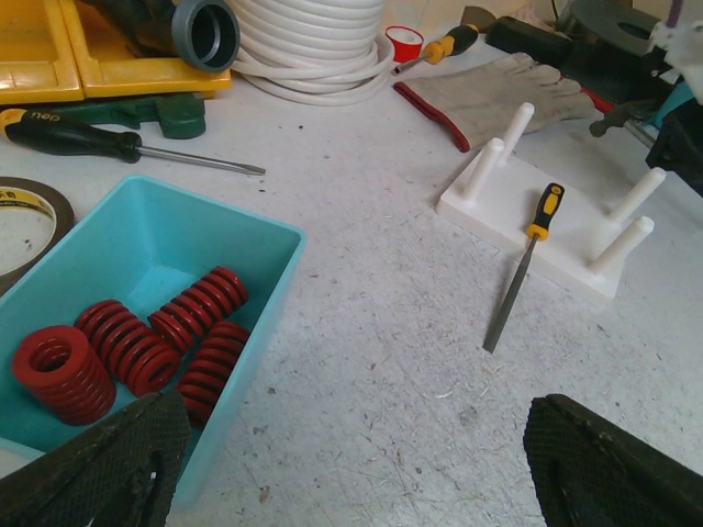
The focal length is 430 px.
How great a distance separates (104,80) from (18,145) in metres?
0.083

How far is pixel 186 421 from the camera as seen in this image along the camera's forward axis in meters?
0.096

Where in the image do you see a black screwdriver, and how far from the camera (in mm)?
(100,144), 327 mm

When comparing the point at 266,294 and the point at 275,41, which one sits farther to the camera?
the point at 275,41

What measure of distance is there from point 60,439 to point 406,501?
0.180 metres

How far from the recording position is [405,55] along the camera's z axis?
53.3 centimetres

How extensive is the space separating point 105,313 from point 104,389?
40mm

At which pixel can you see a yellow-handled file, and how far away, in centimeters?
[526, 265], 33.9 centimeters

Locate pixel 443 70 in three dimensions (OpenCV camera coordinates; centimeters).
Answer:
(11.0, -25.8, 55.5)

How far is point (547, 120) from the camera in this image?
50.8cm

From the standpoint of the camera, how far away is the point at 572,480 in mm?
78

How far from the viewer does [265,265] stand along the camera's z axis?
25.9 centimetres

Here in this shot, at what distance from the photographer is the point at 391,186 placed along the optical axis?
390mm

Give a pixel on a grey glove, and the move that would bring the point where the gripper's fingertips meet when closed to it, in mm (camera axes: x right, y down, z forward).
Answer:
[494,92], offset (163, -245, 417)

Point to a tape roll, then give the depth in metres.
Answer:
[22, 220], 0.289 metres

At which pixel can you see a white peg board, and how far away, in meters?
(516, 210), 0.384 meters

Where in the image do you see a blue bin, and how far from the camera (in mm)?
[258, 280], 269 mm

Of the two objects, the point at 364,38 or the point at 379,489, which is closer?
the point at 379,489

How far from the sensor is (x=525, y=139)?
0.492 meters

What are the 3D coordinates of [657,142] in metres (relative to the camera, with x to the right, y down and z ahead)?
(0.272, -0.115, 0.385)

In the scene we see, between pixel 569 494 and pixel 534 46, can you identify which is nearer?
pixel 569 494

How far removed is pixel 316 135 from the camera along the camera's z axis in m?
0.415

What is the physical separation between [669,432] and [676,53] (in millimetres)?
284
